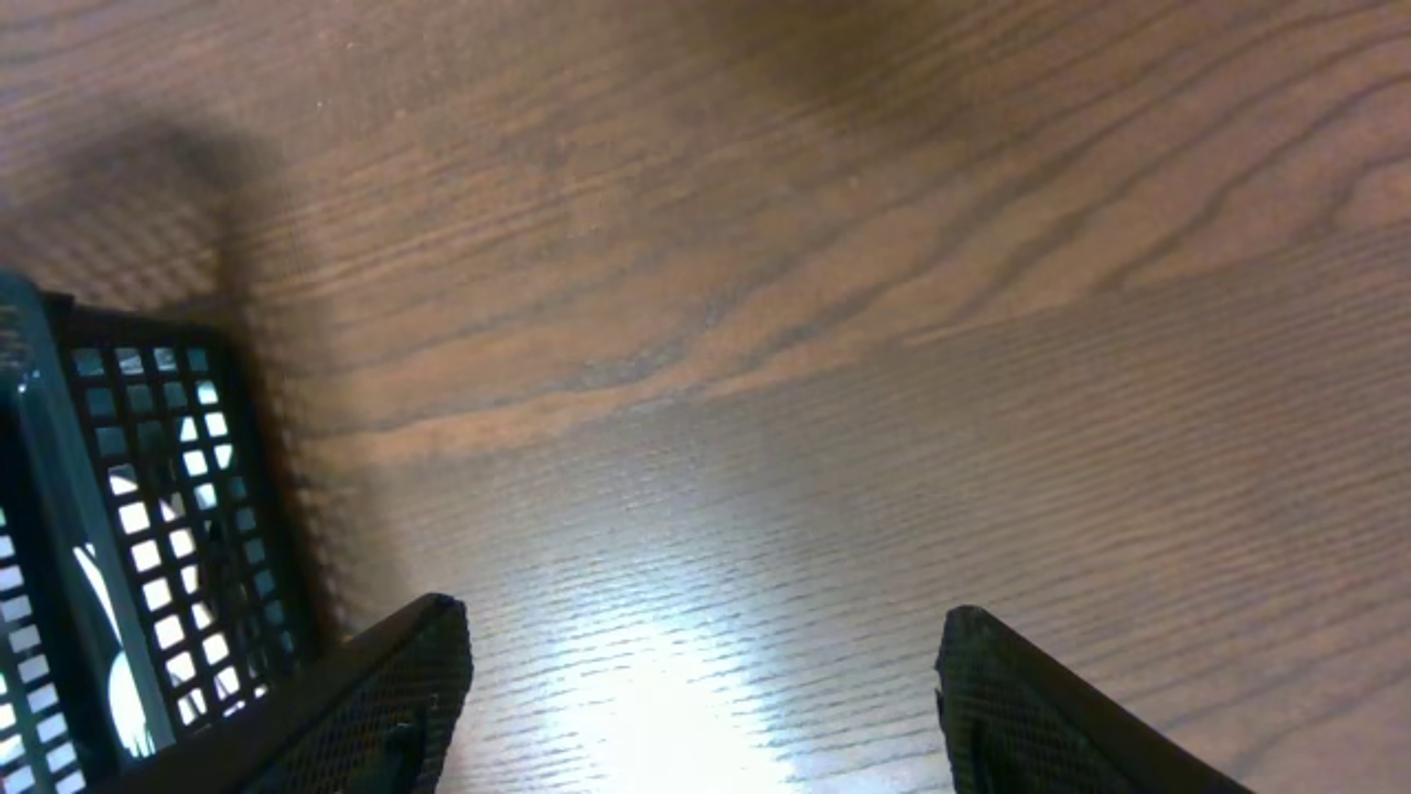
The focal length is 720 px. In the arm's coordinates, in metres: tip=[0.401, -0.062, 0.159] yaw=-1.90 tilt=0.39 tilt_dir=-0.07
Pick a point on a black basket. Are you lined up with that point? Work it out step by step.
Black basket: pixel (139, 499)
Going straight down, the gripper lands at: (749, 465)
Gap right in the image ≈ -0.183 m
Gap up in the image ≈ -0.005 m
Image right, in the arm's axes = (cos(yaw), sin(yaw)) = (cos(-1.90), sin(-1.90)) = (-0.323, -0.946)
Image up, in the arm's axes = (-sin(yaw), cos(yaw)) = (0.946, -0.323)
Move = gap right * image right + gap up * image up = -0.183 * (-0.323, -0.946) + (-0.005) * (0.946, -0.323) = (0.054, 0.175) m
Target = tip + move = (0.401, -0.062) + (0.054, 0.175) = (0.455, 0.113) m
Length of the move = sqrt(0.054^2 + 0.175^2) = 0.183 m
Lined up (within 0.02 m)? 0.183 >= 0.02, so no
